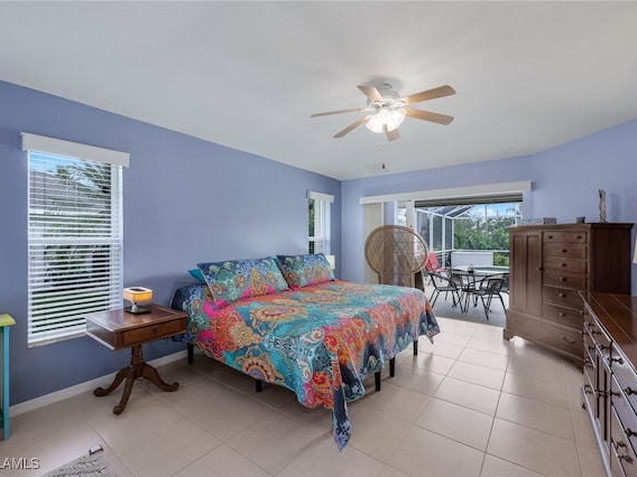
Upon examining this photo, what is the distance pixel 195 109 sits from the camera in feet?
8.91

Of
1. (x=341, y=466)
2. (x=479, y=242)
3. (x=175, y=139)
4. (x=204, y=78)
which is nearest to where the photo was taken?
(x=341, y=466)

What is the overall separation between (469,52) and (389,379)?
264 centimetres

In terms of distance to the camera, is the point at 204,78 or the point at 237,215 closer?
the point at 204,78

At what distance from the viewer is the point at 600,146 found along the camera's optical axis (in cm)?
322

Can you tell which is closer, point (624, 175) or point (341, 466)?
point (341, 466)

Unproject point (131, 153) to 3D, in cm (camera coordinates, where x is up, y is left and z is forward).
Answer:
(81, 178, 290)

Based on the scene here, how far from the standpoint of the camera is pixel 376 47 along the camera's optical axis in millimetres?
1799

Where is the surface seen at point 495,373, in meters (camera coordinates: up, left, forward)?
(-1.28, -1.67, 2.85)

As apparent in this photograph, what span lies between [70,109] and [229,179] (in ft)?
5.28

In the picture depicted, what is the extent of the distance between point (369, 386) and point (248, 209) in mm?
2577

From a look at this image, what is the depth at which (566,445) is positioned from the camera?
186cm

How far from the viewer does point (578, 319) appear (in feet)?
9.59

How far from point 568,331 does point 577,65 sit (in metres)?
2.44

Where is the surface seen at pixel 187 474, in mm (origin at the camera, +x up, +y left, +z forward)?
(-1308, 723, 1682)

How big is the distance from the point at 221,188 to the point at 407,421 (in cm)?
306

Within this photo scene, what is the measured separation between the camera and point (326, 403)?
6.39 ft

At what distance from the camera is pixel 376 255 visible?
5.32 m

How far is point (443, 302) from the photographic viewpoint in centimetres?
591

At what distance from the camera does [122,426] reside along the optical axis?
83.1 inches

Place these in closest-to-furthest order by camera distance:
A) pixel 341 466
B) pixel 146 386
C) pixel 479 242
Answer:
pixel 341 466
pixel 146 386
pixel 479 242

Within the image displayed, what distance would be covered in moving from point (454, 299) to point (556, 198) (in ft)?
8.83

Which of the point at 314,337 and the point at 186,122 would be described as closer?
the point at 314,337
